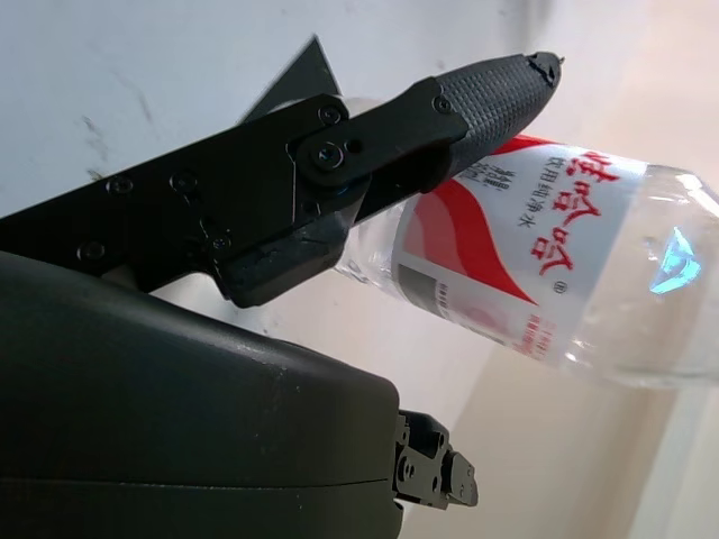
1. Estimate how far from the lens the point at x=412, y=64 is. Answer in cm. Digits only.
20.8
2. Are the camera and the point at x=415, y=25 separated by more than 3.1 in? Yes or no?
yes
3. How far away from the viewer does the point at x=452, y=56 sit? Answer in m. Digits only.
0.236
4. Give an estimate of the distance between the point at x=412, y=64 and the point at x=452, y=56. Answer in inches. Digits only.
1.6
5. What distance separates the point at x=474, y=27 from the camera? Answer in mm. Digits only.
246
